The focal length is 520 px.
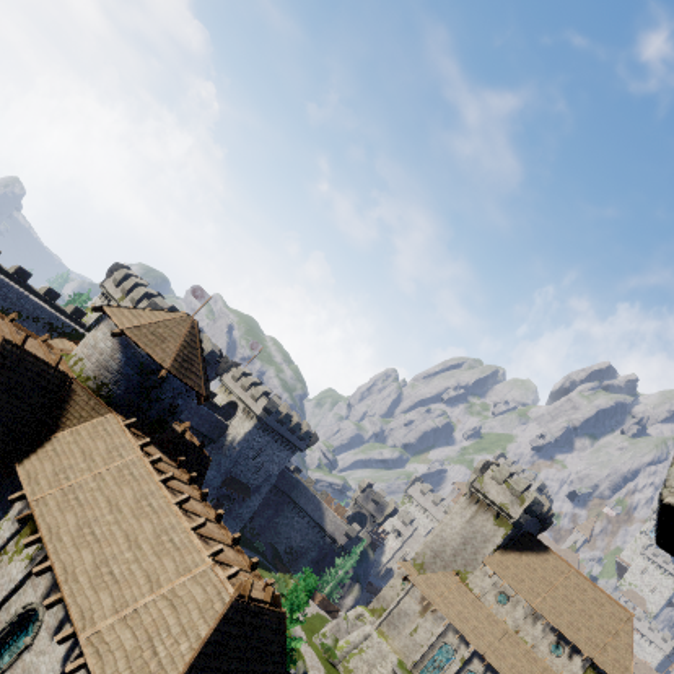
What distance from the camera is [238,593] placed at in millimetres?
14751

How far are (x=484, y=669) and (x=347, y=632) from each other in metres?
13.6

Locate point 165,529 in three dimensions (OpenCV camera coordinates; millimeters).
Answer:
(-5575, 6358, 16539)

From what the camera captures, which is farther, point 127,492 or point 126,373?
point 126,373

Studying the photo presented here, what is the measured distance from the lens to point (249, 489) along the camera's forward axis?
66506mm

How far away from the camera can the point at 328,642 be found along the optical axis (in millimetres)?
46496

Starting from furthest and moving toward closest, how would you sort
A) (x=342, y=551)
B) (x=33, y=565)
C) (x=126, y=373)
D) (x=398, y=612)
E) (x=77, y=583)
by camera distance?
(x=342, y=551), (x=398, y=612), (x=126, y=373), (x=33, y=565), (x=77, y=583)

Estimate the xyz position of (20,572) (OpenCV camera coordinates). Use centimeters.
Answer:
(-1022, 768, 1643)

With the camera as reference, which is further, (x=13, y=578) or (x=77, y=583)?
(x=13, y=578)

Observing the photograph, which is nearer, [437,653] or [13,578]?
[13,578]

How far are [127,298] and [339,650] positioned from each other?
39.0 metres

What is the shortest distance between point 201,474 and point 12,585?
1146cm

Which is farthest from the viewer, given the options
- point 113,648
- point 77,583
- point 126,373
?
point 126,373

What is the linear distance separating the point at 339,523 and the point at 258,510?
11.7m

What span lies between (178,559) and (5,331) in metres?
11.7

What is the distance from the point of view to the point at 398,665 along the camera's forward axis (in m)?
42.8

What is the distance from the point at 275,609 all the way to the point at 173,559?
3671mm

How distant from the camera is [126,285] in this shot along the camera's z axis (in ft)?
170

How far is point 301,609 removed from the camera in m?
20.5

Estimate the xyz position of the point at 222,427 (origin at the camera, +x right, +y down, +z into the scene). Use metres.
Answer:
(-14.04, 11.47, 63.53)

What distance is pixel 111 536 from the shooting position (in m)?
16.4

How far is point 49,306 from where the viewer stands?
49.8m

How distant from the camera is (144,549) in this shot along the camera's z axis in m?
15.9
